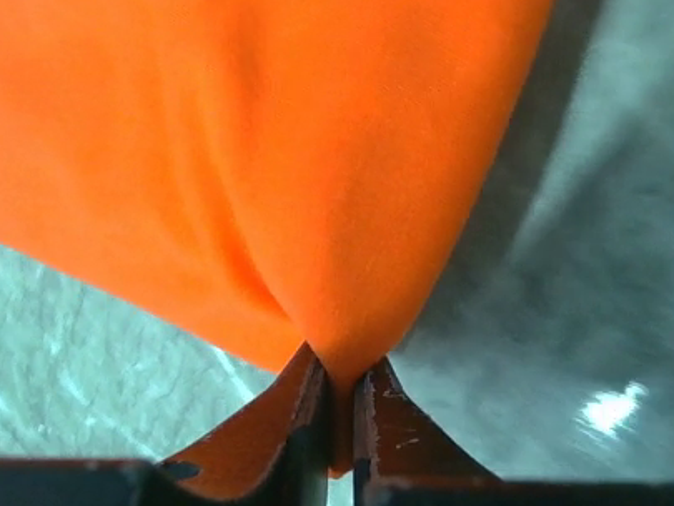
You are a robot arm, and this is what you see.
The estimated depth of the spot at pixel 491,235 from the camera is 14.7 cm.
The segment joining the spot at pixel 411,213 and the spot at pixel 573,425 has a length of 6.4 cm.
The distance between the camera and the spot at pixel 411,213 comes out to 13.7 cm.
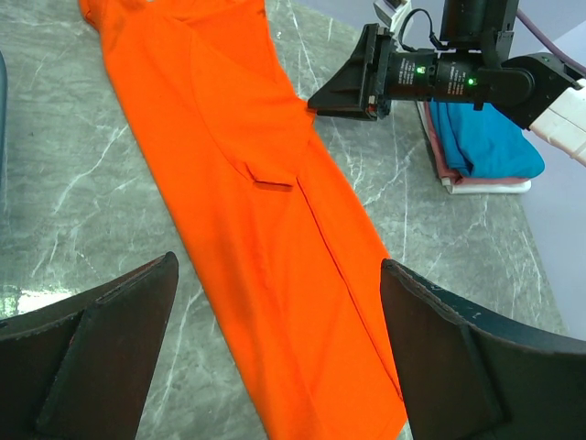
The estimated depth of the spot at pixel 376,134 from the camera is 59.8 cm.
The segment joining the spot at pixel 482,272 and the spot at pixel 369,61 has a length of 42.8 cm.
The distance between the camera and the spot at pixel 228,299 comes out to 36.8 cm.
